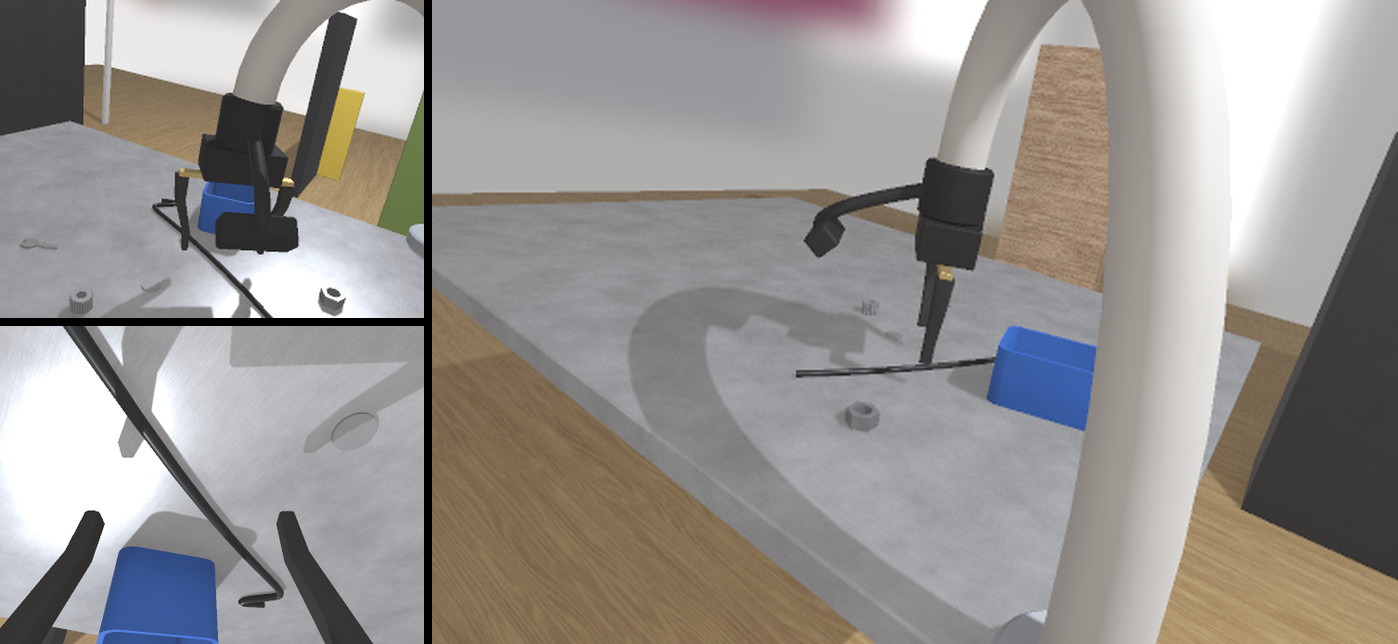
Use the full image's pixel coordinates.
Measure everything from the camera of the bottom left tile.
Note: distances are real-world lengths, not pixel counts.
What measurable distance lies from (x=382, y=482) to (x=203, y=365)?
0.129 meters

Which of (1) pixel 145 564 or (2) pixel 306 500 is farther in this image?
(1) pixel 145 564

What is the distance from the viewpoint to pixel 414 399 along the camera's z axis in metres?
0.131

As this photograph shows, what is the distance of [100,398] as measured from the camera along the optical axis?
0.411ft

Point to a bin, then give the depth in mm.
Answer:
(158, 609), 179 mm

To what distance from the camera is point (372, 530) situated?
202 mm

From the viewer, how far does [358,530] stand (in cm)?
20.1

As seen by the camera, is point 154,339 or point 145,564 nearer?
point 154,339

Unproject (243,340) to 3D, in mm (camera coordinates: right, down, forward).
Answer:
(13, -58, 111)

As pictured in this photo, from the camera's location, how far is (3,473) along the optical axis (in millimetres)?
153

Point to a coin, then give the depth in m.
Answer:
(355, 431), 0.140 m

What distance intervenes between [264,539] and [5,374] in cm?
17.9

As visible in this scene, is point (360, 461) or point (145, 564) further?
point (145, 564)

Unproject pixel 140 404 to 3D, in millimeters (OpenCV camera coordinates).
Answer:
(-33, -38, 128)

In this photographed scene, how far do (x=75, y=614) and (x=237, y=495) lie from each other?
23.8 centimetres

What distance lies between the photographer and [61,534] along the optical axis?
0.632ft

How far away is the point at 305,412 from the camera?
0.134m

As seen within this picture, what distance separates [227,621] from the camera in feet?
1.033

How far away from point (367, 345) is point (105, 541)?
0.194 m
